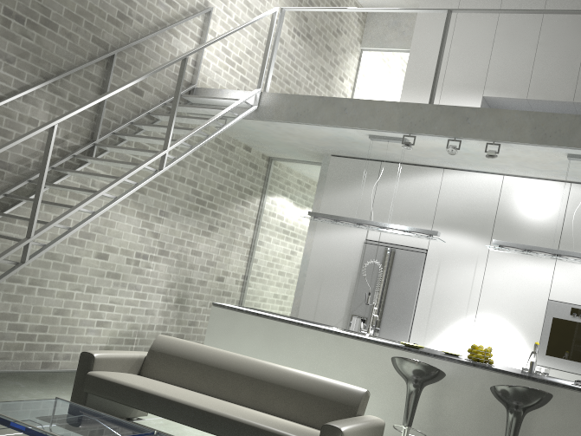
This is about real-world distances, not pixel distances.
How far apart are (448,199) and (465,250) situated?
2.02 ft

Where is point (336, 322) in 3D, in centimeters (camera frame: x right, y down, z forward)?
(55, 126, 919)

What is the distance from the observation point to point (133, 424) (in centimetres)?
465

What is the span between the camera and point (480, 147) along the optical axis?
7650 mm

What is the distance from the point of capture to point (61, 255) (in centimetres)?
727

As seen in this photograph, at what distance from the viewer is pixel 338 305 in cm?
922

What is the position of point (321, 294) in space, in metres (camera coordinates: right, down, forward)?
(0.38, 0.93, 9.33)

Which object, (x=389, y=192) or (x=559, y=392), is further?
(x=389, y=192)

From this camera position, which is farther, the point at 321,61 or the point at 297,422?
the point at 321,61

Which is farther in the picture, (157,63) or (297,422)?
(157,63)

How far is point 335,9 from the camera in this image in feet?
26.9

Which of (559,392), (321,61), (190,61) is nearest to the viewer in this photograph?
(559,392)

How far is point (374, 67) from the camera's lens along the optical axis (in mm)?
12857

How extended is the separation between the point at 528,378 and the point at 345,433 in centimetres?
243

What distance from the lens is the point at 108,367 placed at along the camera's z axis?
5.57m

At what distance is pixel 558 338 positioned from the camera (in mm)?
8130

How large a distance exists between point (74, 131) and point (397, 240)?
3.92 m

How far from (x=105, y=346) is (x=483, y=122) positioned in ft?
14.6

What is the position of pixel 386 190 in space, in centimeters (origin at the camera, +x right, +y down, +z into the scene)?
(113, -32, 921)

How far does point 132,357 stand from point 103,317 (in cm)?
228

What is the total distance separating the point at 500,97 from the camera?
36.2ft

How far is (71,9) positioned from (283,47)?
13.5 ft

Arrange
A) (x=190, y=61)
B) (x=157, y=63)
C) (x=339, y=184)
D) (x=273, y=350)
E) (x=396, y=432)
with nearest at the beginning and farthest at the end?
1. (x=396, y=432)
2. (x=273, y=350)
3. (x=157, y=63)
4. (x=190, y=61)
5. (x=339, y=184)
